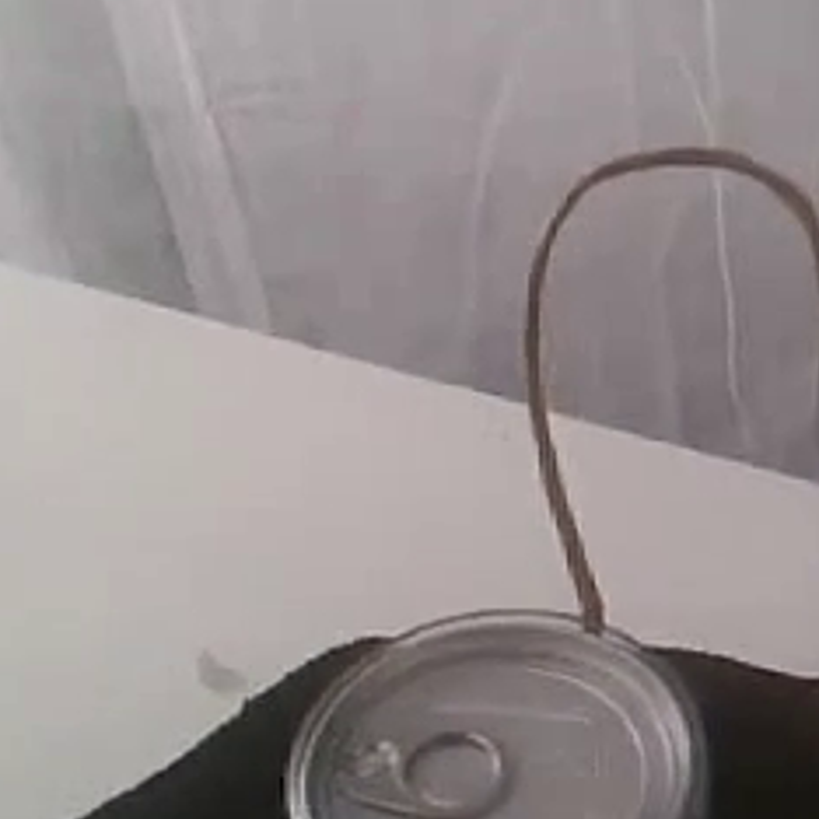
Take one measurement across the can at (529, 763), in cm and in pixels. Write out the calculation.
Real span ≈ 7.6 cm
Edge pixels: (288, 758), (708, 768)
Span in pixels = sqrt((708 - 288)^2 + (768 - 758)^2) = 420 px
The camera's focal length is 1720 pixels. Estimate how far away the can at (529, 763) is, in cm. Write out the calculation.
Distance = focal length * real span / span in pixels = 1720 * 7.6 / 420 = 31.1 cm
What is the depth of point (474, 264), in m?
0.954
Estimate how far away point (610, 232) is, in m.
0.885
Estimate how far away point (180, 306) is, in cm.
114.7
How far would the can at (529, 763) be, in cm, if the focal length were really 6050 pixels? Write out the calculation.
Distance = focal length * real span / span in pixels = 6050 * 7.6 / 420 = 109.5 cm
